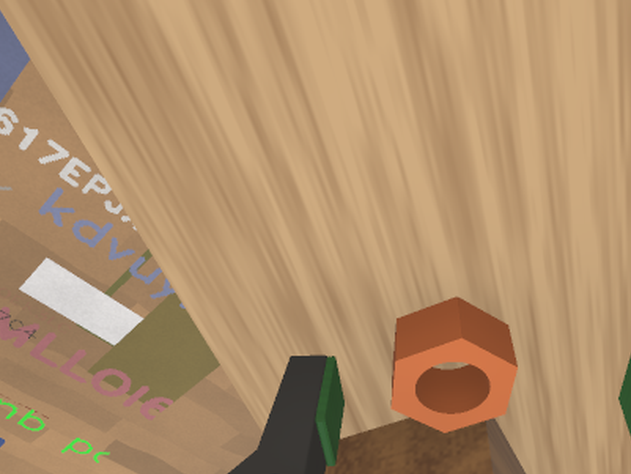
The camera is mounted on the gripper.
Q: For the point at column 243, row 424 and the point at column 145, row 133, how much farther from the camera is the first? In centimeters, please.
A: 5.3
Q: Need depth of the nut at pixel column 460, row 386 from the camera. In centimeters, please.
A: 15.5
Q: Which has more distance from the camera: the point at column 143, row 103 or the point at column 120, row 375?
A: point at column 120, row 375
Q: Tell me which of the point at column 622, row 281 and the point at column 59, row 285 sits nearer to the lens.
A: point at column 622, row 281
